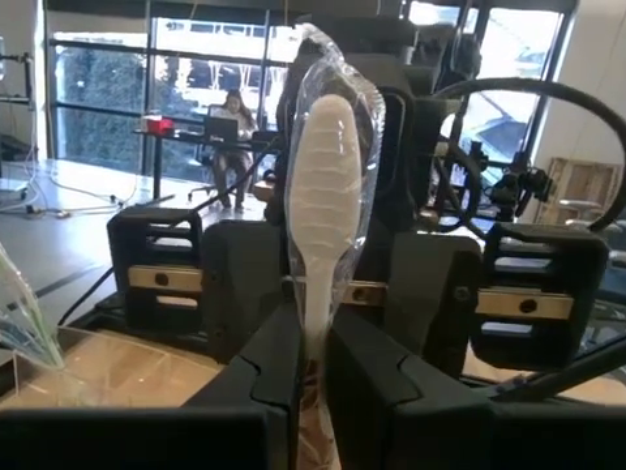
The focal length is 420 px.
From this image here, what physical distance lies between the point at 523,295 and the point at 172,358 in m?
0.452

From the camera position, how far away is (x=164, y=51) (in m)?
4.148

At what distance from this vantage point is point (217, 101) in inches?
163.72

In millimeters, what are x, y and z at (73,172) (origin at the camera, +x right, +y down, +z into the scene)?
(-2596, -674, 4353)

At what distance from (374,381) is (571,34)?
179.15 inches

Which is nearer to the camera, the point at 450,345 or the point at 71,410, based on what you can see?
the point at 71,410

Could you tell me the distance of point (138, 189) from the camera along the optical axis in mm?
4255

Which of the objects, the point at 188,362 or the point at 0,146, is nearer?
the point at 188,362

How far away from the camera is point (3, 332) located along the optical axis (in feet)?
1.096

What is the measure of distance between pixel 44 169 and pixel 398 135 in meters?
5.072

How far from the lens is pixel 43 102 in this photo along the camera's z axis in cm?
425.3

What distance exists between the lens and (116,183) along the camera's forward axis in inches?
170.73

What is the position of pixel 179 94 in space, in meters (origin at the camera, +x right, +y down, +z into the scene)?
(-1.366, -1.431, 4.205)

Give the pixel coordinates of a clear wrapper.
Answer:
(318, 196)

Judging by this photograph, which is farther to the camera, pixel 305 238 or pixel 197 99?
pixel 197 99

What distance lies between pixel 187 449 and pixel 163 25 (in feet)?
15.887

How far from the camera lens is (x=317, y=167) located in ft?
0.304

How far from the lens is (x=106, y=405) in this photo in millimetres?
412
